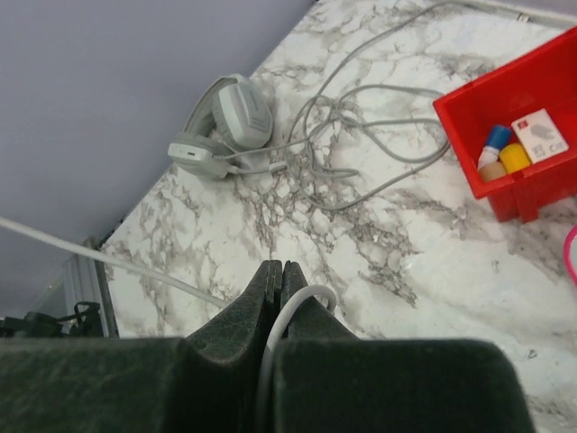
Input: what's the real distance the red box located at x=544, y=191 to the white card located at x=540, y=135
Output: 7.3 cm
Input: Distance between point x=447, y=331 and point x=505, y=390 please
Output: 35.8 cm
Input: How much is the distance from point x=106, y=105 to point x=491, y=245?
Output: 67.6 cm
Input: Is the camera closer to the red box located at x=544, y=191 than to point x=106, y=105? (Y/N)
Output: Y
